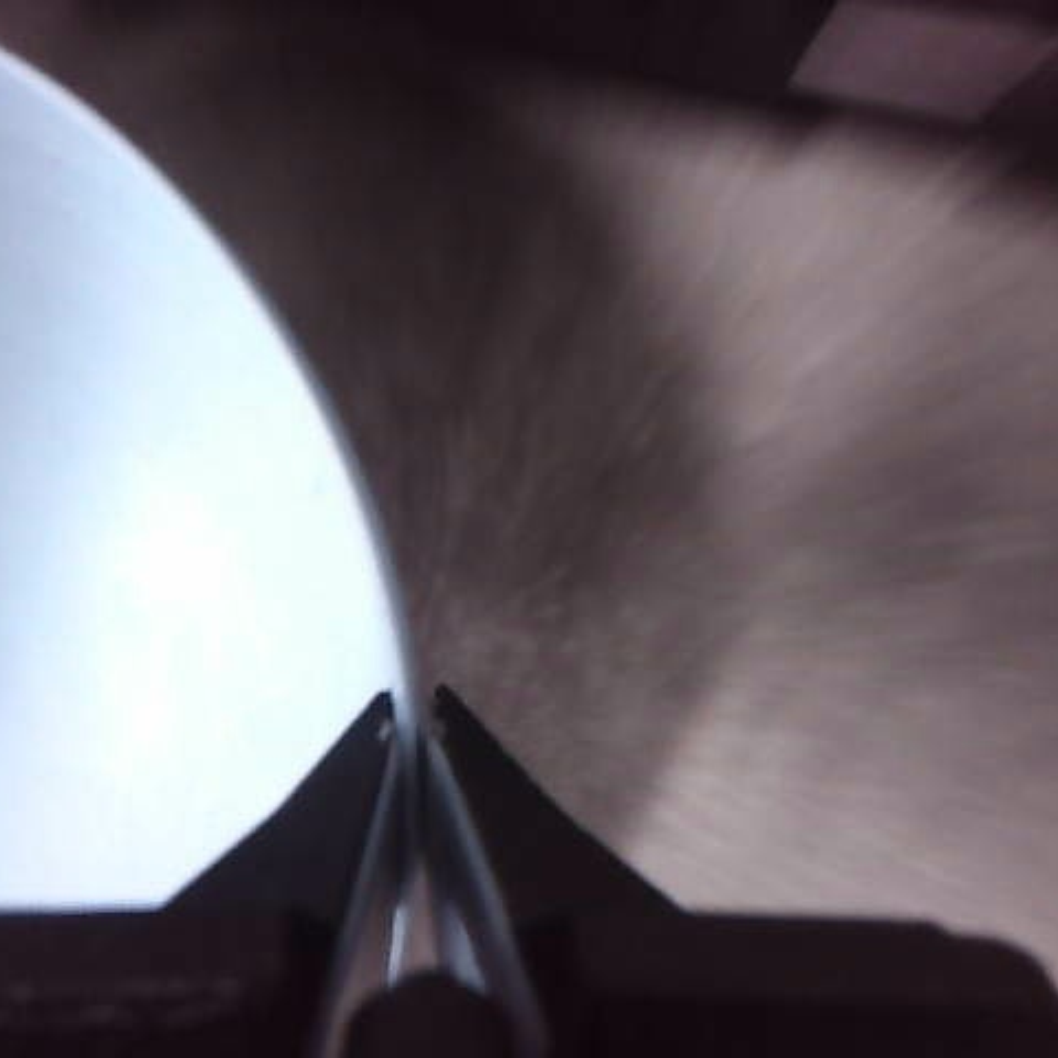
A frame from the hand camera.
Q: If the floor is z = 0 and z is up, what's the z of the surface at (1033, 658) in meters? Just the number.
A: 0.000
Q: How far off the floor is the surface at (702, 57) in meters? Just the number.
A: 0.018
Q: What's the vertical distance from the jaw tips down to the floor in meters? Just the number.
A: 0.052
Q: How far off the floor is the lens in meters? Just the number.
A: 0.169
